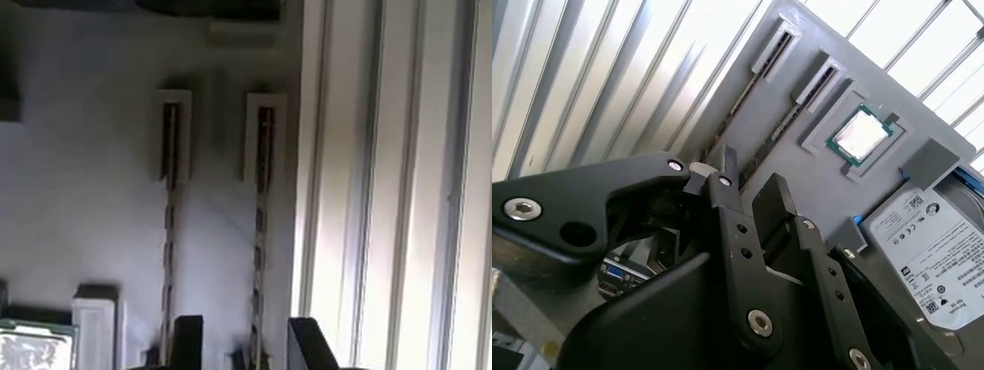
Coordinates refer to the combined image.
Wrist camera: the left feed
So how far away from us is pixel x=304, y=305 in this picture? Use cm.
Approximately 26 cm
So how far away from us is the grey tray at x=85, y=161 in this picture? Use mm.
Approximately 243 mm
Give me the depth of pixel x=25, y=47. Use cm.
Approximately 24 cm
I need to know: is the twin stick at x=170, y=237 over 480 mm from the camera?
Nope
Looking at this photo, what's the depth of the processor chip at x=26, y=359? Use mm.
Approximately 239 mm
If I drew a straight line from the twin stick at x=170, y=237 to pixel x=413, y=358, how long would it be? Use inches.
Approximately 5 in
